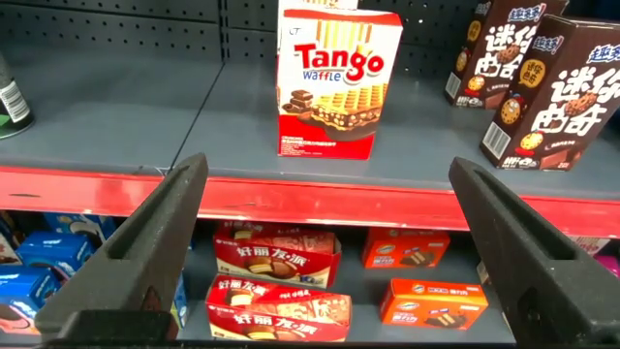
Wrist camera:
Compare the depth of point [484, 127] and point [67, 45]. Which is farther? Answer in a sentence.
Seen from the camera, of point [484, 127] and point [67, 45] the further one is point [67, 45].

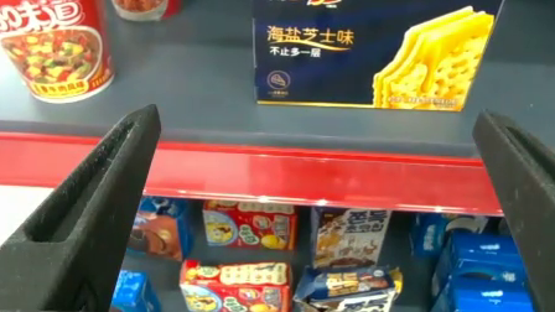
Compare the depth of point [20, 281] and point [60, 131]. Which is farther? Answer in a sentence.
Seen from the camera, of point [20, 281] and point [60, 131] the further one is point [60, 131].

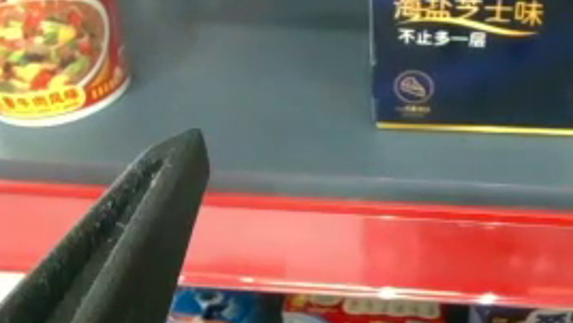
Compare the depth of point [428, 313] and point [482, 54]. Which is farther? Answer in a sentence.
Seen from the camera, of point [428, 313] and point [482, 54] the further one is point [428, 313].

